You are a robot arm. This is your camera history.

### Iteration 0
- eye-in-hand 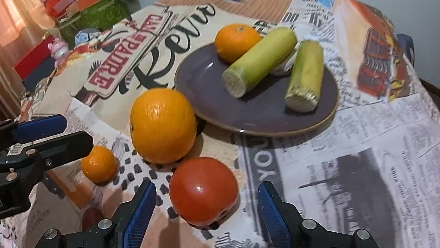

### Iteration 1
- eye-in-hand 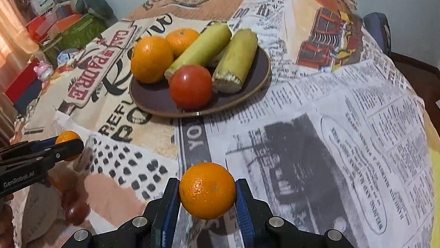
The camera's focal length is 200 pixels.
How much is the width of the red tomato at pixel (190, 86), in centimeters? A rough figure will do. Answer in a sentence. The span of the red tomato at pixel (190, 86) from edge to edge is 5 cm.
